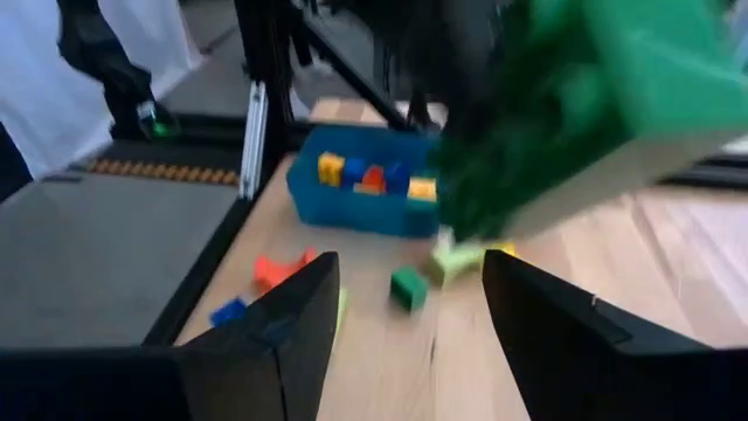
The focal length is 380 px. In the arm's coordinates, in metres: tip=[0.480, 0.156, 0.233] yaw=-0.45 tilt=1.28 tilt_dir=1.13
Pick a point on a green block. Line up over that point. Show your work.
Green block: pixel (408, 289)
Spot straight below the gripper: below the picture
Gap right in the picture ~ 0.019 m
Gap up in the picture ~ 0.165 m
Picture right, in the arm's axes = (cos(yaw), sin(yaw)) = (cos(-0.45), sin(-0.45)) = (0.900, -0.435)
Picture up, in the arm's axes = (-sin(yaw), cos(yaw)) = (0.435, 0.900)
Move = gap right * picture right + gap up * picture up = 0.019 * (0.900, -0.435) + 0.165 * (0.435, 0.900) = (0.089, 0.140) m
Target = tip + move = (0.480, 0.156) + (0.089, 0.140) = (0.569, 0.296) m
Length of the move = sqrt(0.089**2 + 0.140**2) = 0.166 m
Lined up before the move (within 0.02 m)? 0.166 >= 0.02, so no
